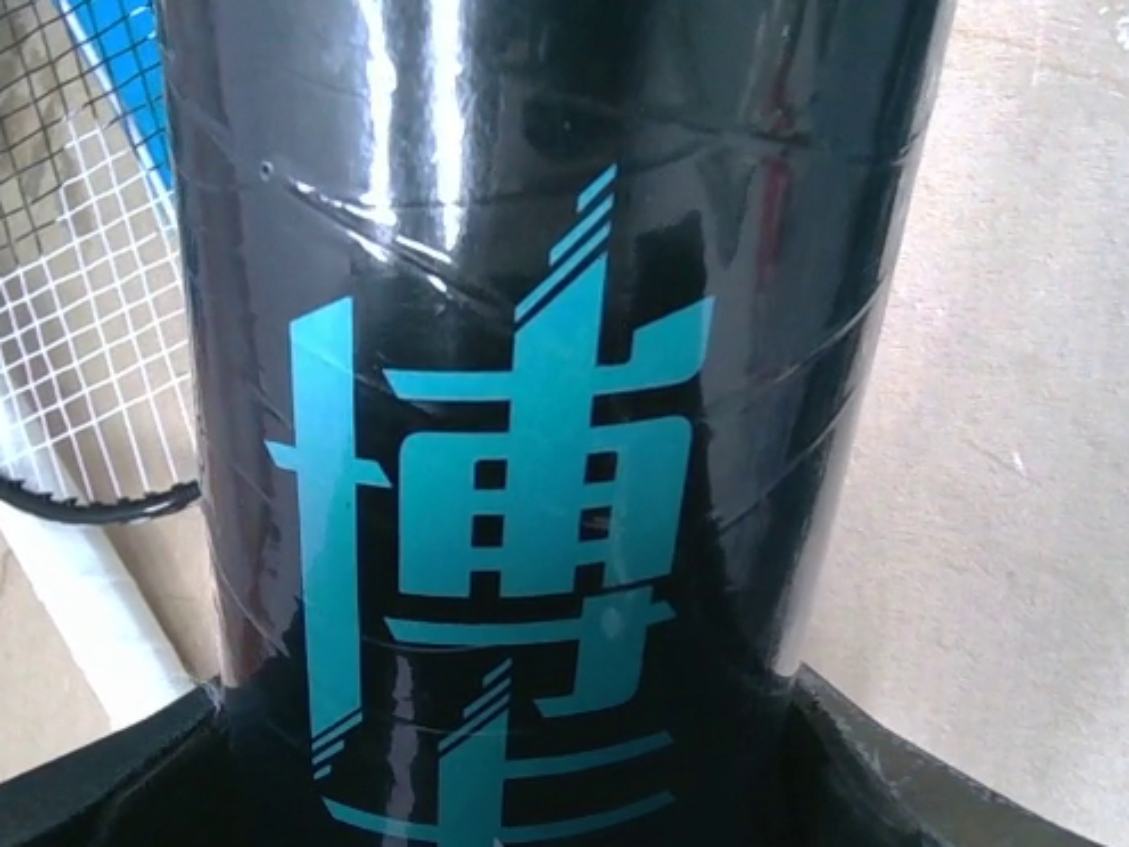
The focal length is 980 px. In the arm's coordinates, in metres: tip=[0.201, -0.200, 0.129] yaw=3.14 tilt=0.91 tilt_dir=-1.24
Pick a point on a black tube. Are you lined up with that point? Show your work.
Black tube: at (547, 158)
Going straight down, the gripper lands at: (728, 610)
Gap right in the picture ≈ 0.038 m, after correcting for the viewing angle (in raw pixels, the point is left of the landing spot)
Gap up in the picture ≈ 0.046 m
Picture right, in the arm's axes = (cos(yaw), sin(yaw)) = (cos(3.14), sin(3.14)) = (-1.000, 0.002)
Picture up, in the arm's axes = (-sin(yaw), cos(yaw)) = (-0.002, -1.000)
Move = gap right × picture right + gap up × picture up = 0.038 × (-1.000, 0.002) + 0.046 × (-0.002, -1.000) = (-0.038, -0.046) m
Target = tip + move = (0.201, -0.200) + (-0.038, -0.046) = (0.163, -0.246) m
Length of the move = √((-0.038)² + (-0.046)²) = 0.060 m
Lined up (within 0.02 m)? 0.060 ≥ 0.02, so no
